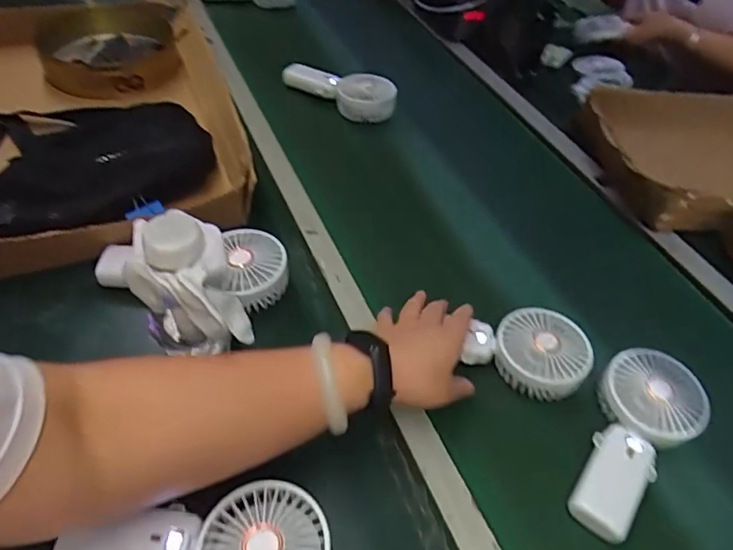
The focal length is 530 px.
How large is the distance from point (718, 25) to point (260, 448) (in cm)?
111.1

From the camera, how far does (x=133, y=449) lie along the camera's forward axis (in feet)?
1.073

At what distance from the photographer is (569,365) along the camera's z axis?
501mm

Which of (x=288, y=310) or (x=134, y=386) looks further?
(x=288, y=310)

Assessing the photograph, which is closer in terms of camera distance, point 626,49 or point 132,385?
point 132,385

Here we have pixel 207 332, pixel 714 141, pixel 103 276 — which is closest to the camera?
pixel 207 332

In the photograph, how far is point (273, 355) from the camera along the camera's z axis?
0.387m

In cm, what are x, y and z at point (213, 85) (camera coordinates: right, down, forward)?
(-20.3, -25.2, 71.2)

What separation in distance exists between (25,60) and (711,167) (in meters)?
1.100

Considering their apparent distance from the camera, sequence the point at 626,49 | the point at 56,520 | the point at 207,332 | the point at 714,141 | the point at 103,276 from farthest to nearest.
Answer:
1. the point at 626,49
2. the point at 714,141
3. the point at 103,276
4. the point at 207,332
5. the point at 56,520

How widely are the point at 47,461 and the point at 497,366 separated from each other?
373 mm

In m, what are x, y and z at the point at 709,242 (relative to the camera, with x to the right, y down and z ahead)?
(0.444, -0.043, 0.694)

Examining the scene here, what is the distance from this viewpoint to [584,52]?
3.285ft

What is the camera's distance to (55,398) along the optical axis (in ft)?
1.022

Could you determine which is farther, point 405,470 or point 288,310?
point 288,310

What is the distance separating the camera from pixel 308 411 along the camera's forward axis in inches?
15.31

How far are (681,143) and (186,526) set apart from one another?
953mm

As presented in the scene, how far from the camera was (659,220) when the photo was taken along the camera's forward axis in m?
0.689

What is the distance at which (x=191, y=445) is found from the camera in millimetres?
344

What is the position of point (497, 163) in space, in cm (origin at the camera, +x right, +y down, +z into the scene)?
(20.5, -17.4, 83.3)

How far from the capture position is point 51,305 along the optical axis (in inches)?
20.57

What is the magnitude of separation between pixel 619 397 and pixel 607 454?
6.2 centimetres

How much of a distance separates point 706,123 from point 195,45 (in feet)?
2.709
